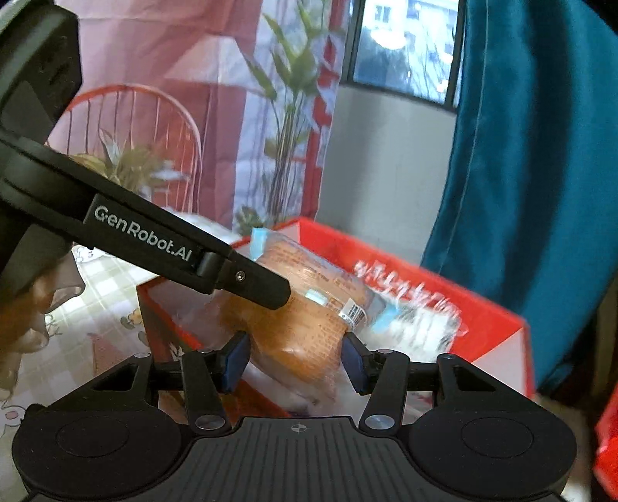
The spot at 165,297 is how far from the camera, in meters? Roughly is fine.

Around 0.22 m

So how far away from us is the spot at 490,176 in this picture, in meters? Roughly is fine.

Around 0.28 m

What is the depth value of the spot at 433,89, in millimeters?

Around 1475 mm

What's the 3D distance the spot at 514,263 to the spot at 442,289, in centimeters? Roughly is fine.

Around 13 cm

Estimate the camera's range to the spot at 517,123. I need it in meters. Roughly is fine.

Around 0.23 m

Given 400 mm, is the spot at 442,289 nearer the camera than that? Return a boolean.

True

